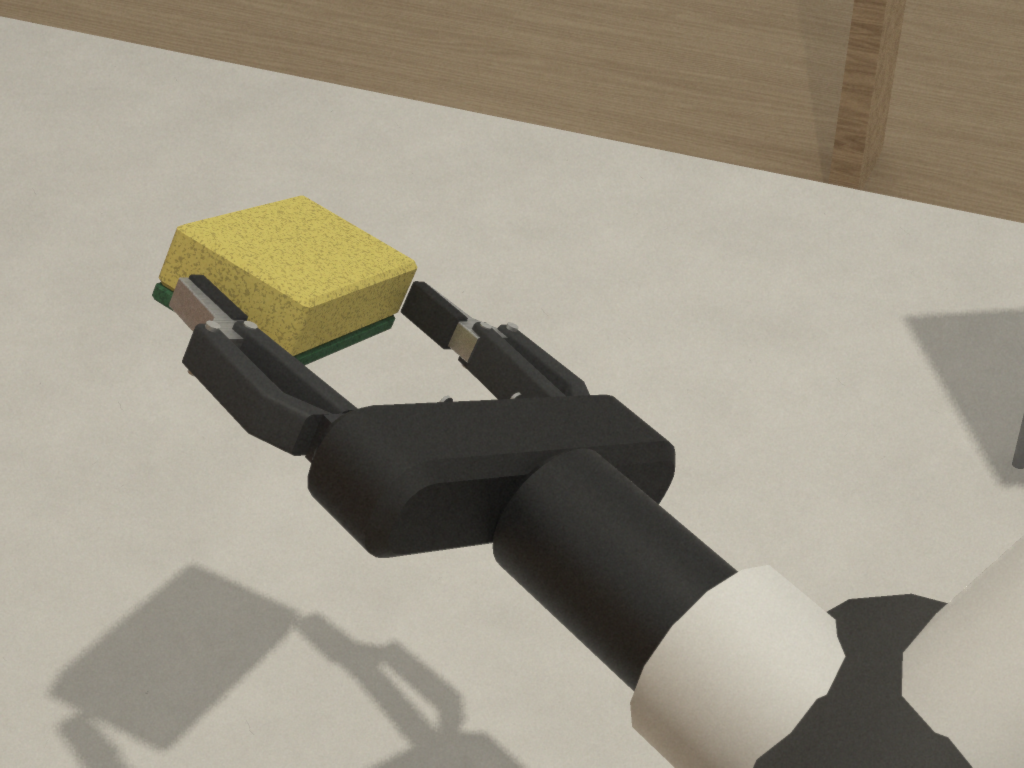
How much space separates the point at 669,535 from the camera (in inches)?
19.86

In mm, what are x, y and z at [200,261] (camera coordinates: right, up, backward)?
(-104, 41, -578)

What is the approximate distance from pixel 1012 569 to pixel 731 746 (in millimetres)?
87

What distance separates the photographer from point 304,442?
51.7 cm

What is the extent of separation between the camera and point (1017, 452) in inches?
36.41

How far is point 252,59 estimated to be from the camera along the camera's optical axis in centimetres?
317.3

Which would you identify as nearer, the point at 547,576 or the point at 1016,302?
the point at 547,576

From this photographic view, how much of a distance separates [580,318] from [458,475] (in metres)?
0.55

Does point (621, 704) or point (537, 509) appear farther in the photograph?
point (621, 704)

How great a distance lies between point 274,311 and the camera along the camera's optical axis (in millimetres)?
572

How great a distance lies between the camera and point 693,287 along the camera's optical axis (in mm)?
1070

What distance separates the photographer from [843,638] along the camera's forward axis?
1.547 ft

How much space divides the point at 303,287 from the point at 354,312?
0.04 m

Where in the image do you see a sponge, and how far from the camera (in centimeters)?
(294, 274), 58.2 centimeters

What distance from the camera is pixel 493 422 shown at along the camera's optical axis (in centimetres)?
53.6

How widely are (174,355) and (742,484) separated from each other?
0.34 metres

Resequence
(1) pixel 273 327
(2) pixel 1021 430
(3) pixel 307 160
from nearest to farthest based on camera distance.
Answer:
1. (1) pixel 273 327
2. (2) pixel 1021 430
3. (3) pixel 307 160

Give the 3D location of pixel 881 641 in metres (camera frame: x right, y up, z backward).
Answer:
(0.099, -0.069, -0.464)
